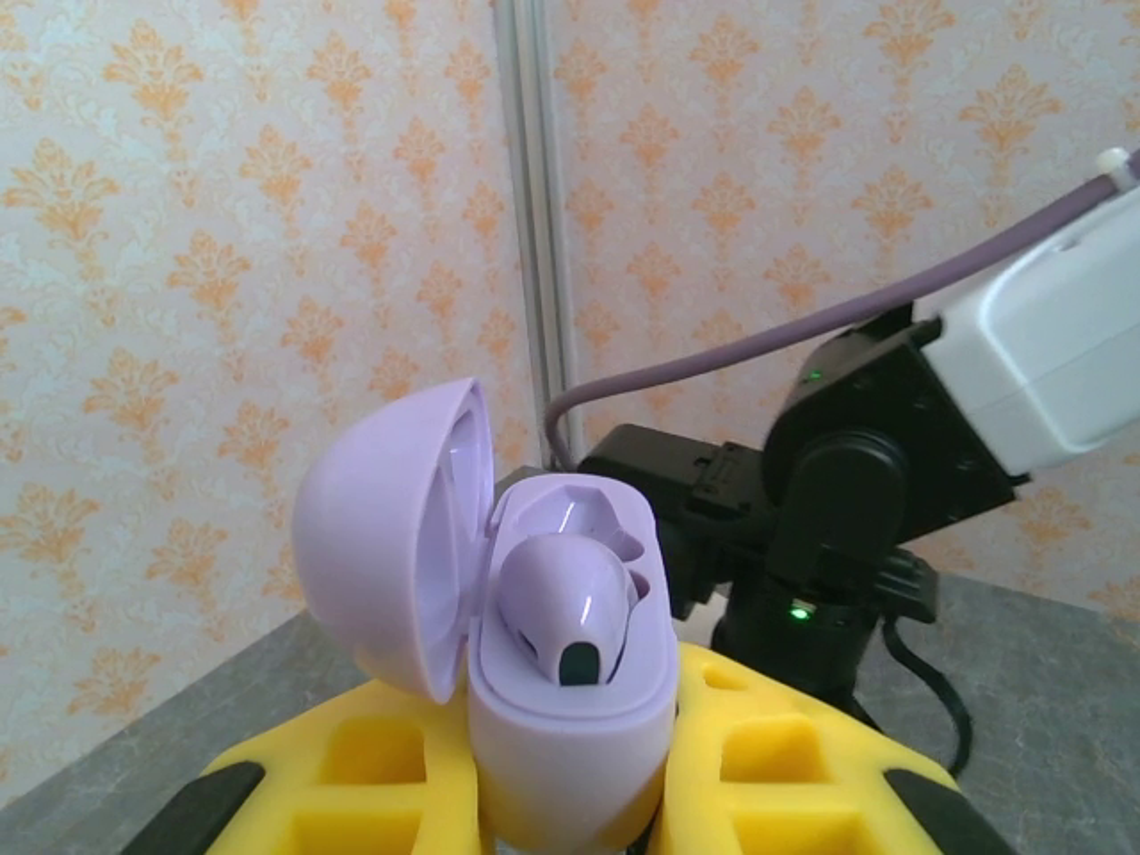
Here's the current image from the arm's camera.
> Tell me the coordinates of the purple earbud in the camera's frame of reference, where the axes are x right, y down, z forward, in millimeters.
(1, 15, 61)
